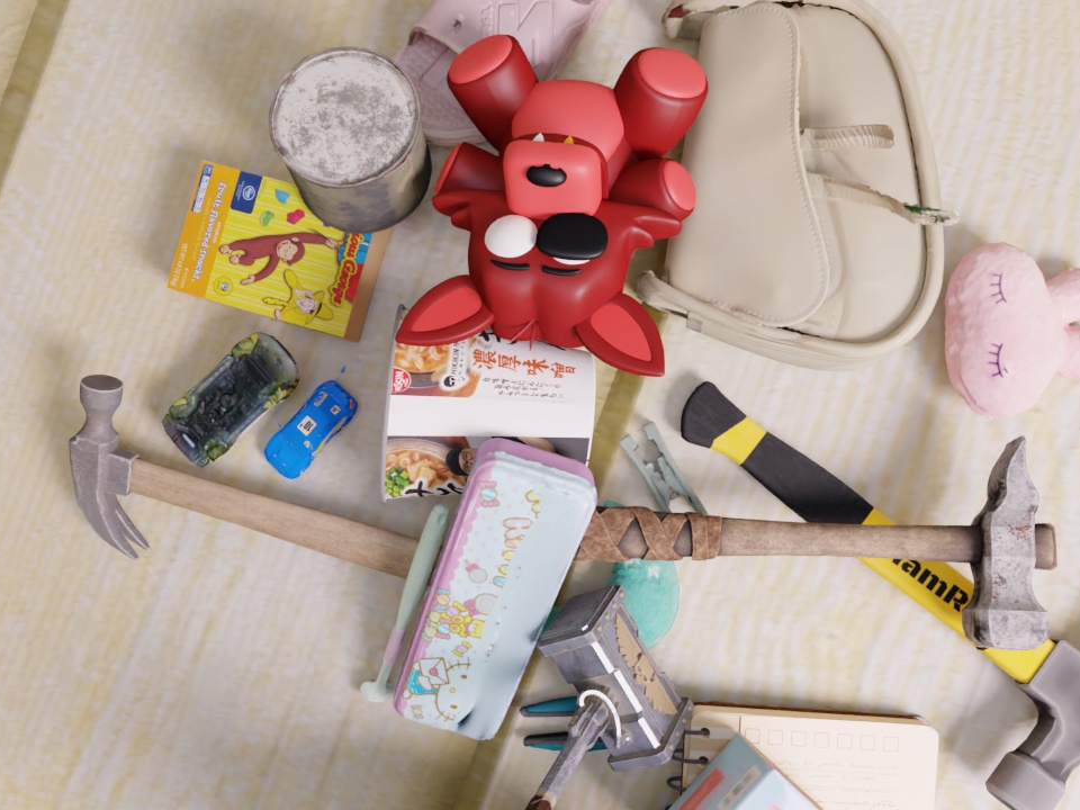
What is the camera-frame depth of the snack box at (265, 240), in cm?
69.8
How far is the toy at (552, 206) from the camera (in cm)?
60.4
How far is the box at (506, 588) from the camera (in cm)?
62.8
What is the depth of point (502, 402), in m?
0.585
